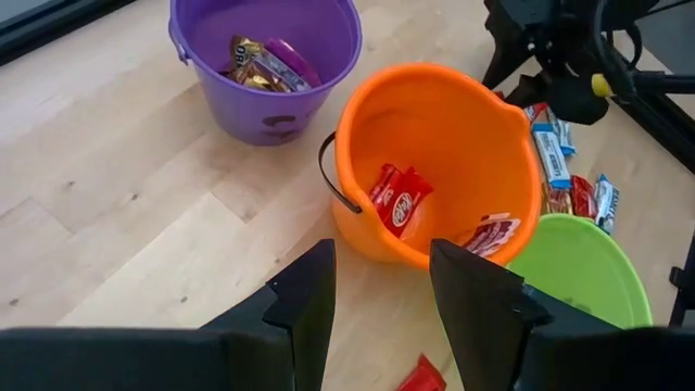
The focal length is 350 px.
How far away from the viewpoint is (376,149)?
1.165 ft

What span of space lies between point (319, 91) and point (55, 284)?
258 mm

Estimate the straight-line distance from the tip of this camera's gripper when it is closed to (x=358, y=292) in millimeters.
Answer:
246

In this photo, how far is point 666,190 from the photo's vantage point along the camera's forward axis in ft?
1.739

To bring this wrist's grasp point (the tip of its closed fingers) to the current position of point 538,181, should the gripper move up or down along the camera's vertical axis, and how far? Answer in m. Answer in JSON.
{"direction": "up", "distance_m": 0.033}

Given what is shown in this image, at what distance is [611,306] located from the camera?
0.315 m

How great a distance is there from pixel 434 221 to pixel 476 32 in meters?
0.320

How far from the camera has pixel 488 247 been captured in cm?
26.9

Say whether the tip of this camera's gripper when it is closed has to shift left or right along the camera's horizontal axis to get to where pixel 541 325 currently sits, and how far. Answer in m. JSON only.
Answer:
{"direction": "right", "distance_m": 0.022}

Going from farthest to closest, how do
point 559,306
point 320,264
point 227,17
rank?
point 227,17 > point 320,264 > point 559,306

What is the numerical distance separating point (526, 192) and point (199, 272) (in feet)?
0.932

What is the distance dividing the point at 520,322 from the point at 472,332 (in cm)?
2.1

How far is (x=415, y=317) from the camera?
353mm

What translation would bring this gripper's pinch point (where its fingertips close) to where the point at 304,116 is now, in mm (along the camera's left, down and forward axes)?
(52, -93, 209)

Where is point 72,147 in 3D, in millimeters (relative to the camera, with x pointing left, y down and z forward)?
(248, -46, 310)

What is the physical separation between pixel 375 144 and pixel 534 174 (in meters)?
0.145

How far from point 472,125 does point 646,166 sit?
412 millimetres

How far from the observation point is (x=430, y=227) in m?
0.376

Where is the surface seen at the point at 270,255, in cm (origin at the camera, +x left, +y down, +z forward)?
(7.5, 5.4, 33.2)

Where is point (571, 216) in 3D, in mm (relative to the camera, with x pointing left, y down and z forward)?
(-191, 15, 301)

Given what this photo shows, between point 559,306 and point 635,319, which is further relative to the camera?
point 635,319

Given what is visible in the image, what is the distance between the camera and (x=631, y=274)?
0.301 metres

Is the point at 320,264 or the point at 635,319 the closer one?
the point at 320,264

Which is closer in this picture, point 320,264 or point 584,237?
point 320,264

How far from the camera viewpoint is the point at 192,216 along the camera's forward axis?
1.057 ft

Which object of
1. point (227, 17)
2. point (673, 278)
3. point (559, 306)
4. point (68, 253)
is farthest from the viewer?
point (673, 278)

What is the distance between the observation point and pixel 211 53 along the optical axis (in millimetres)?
340
